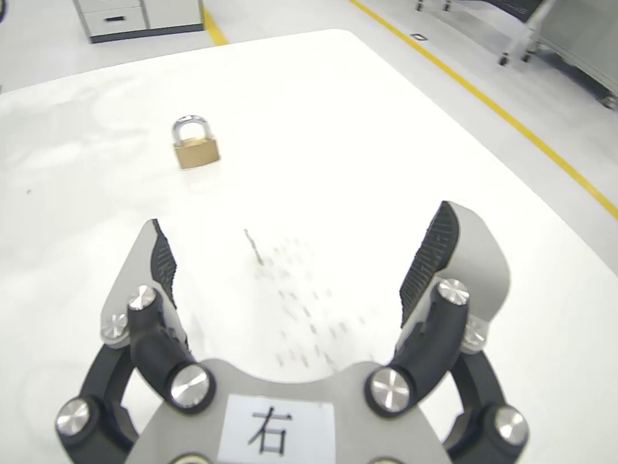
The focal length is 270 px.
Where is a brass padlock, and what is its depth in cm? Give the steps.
Location: (193, 151)
Edge pixels: (174, 145), (212, 136)
Size in the image = √((212 - 174)² + (145 - 136)²) = 39 px
Actual size ≈ 4.0 cm
Depth = focal length × actual size / size in the image = 270 × 4.0 / 39 = 27.7 cm
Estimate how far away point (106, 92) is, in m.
0.371
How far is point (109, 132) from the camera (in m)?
0.327
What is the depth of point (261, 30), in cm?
197.0
